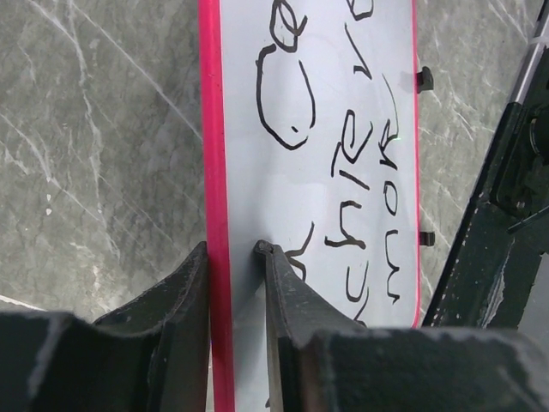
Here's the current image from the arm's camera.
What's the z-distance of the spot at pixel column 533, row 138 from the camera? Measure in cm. Roughly 41.4 centimeters from the viewpoint.
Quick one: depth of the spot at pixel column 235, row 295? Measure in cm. Maybe 13.3 centimeters.
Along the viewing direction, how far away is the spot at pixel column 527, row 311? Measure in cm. It's about 43.5 centimeters away.
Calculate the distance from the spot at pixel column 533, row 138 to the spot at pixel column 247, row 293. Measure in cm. Roughly 41.5 centimeters.
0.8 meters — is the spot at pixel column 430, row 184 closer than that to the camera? yes
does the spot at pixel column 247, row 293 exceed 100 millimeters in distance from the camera yes
